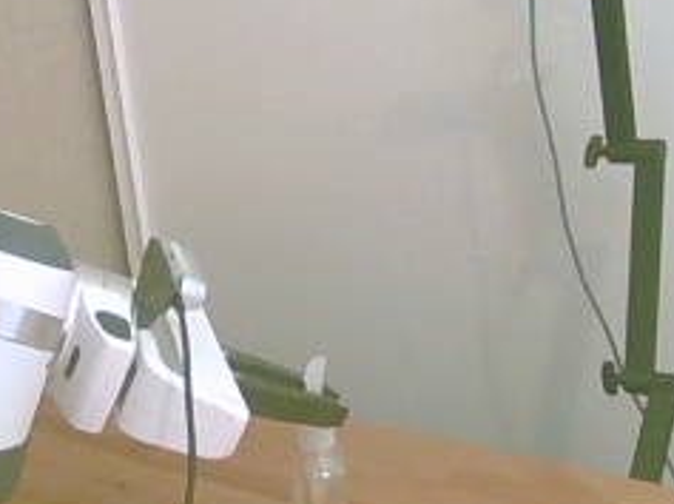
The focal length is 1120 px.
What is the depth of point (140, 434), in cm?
68.3
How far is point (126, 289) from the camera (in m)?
0.74
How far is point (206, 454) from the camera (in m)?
0.69
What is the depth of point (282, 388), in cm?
77.9
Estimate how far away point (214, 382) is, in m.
0.72
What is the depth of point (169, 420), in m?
0.68
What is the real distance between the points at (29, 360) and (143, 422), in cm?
9.7
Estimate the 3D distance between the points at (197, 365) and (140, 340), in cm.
4.8
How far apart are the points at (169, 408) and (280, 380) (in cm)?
14.2
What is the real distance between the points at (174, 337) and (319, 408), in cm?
11.6
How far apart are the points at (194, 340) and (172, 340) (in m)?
0.02
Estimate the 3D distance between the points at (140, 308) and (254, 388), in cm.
9.5
